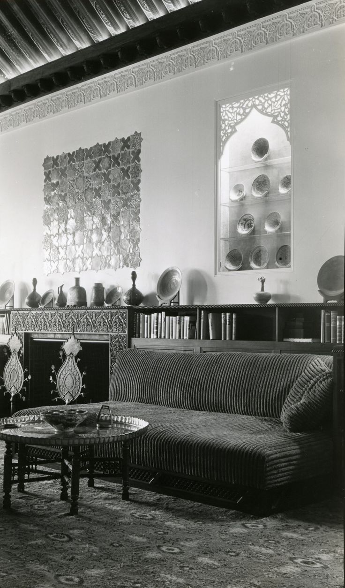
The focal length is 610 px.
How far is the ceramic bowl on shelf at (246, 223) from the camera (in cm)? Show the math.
Edges: (246, 213), (245, 235)
Actual span ≈ 20.7 cm
Span in the image = √((246 − 245)² + (235 − 213)²) = 22 px
Distance from the camera = focal length × actual span / span in the image = 610 × 20.7 / 22 = 574.0 cm
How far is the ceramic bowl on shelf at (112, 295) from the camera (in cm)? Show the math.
Edges: (113, 285), (113, 306)
Actual span ≈ 22.7 cm
Span in the image = 306 − 285 = 21 px
Distance from the camera = focal length × actual span / span in the image = 610 × 22.7 / 21 = 659.4 cm
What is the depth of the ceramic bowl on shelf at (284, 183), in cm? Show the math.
Edges: (285, 175), (284, 194)
Actual span ≈ 17.0 cm
Span in the image = √((285 − 284)² + (194 − 175)²) = 19 px
Distance from the camera = focal length × actual span / span in the image = 610 × 17.0 / 19 = 545.8 cm
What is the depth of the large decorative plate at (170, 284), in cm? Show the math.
Edges: (176, 267), (162, 301)
Actual span ≈ 37.3 cm
Span in the image = √((176 − 162)² + (301 − 267)²) = 37 px
Distance from the camera = focal length × actual span / span in the image = 610 × 37.3 / 37 = 614.9 cm
